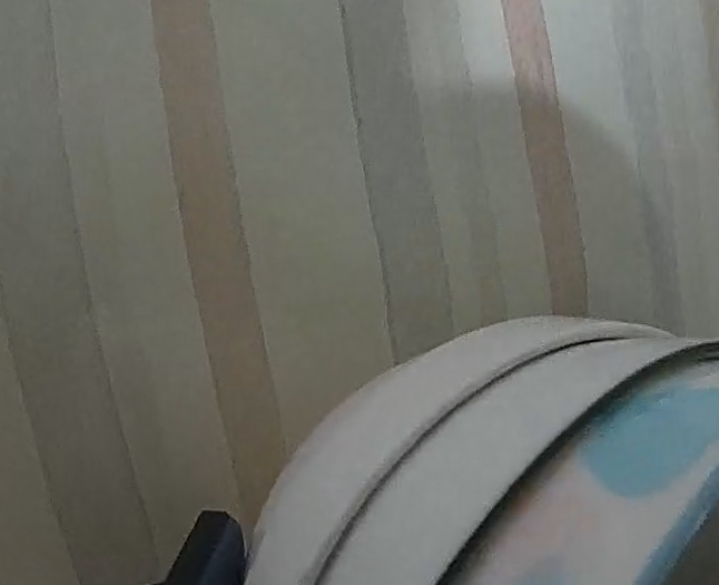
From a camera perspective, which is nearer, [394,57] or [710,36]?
[394,57]

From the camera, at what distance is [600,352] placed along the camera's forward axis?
0.274ft

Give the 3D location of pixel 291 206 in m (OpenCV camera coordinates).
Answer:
(-0.014, -0.017, 0.135)

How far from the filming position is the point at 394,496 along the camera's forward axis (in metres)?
0.079

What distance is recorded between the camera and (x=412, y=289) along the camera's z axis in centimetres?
14.8

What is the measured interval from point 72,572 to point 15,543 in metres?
0.014

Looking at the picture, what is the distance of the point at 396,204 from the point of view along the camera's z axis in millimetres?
145

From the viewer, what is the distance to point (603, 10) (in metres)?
0.168

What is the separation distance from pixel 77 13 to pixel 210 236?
5.2cm

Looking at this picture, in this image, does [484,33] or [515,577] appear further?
[484,33]

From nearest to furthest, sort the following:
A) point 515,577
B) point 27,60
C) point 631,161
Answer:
point 515,577
point 27,60
point 631,161

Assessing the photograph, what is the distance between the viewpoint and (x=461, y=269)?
0.502ft

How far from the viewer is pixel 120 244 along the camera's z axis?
4.78 inches

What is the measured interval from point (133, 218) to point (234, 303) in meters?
0.026

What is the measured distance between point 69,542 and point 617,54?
18.0cm

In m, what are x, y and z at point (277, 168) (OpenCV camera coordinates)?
(-0.016, -0.025, 0.134)

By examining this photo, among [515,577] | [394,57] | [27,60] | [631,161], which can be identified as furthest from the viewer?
[631,161]

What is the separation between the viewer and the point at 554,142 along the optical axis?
16.2 centimetres

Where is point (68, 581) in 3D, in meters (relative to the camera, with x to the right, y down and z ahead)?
(-0.061, 0.058, 0.122)

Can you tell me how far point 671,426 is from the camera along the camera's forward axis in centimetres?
6.5

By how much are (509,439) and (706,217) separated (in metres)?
0.152

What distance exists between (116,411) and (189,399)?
0.58 inches

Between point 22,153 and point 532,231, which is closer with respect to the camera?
point 22,153
